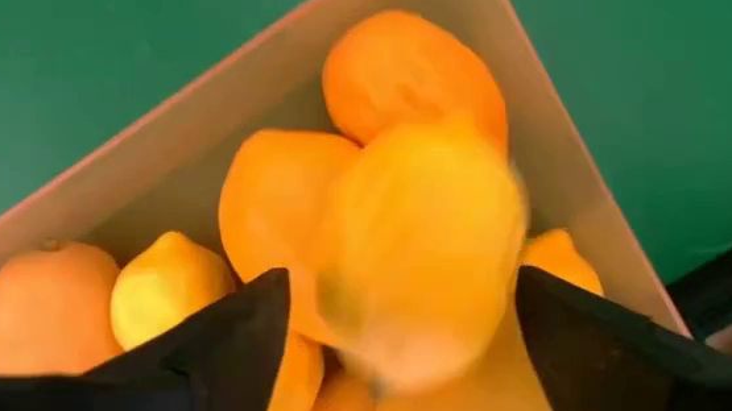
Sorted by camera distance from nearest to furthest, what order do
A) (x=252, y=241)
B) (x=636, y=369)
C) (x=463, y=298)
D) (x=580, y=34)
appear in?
(x=636, y=369) < (x=463, y=298) < (x=252, y=241) < (x=580, y=34)

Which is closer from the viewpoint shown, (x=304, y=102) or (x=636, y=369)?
(x=636, y=369)

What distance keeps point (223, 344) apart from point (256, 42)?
0.184 meters

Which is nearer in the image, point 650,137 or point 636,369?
point 636,369

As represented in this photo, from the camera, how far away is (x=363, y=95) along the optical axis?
5.98 inches

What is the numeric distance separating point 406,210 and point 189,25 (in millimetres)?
174

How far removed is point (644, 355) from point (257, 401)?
70 mm

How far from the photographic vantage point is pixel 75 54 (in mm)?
229

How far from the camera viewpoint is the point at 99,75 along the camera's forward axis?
0.230 m

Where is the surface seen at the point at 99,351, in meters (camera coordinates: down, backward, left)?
(0.059, -0.173, 0.108)

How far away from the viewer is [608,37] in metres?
0.208

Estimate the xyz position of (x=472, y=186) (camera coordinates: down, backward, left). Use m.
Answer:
(-0.005, -0.117, -0.029)

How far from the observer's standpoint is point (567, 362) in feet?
0.301

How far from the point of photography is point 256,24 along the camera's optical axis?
218 mm

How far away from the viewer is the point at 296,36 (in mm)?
215

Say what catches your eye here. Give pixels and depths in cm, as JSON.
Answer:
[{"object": "lemon", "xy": [421, 258], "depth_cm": 11.5}]

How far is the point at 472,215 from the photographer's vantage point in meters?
0.116

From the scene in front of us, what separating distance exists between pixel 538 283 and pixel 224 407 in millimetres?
75
